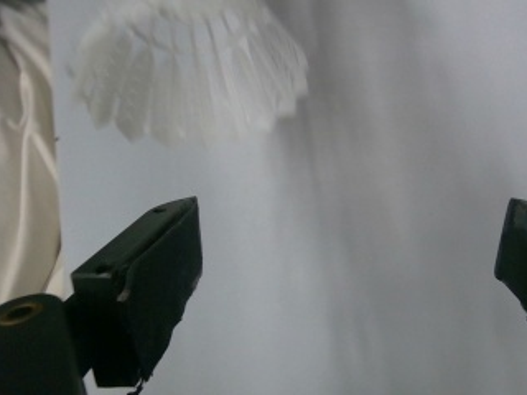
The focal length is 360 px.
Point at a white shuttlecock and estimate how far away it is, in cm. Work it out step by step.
Position in the image: (190, 68)
Endpoints: (73, 72), (305, 72)
Size in pixels = 305 - 73 = 232 px
Actual size ≈ 14.7 cm
Depth = focal length * actual size / size in pixels = 360 * 14.7 / 232 = 22.8 cm
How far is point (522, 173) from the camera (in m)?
0.202
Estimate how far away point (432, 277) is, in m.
0.197
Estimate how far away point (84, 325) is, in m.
0.063
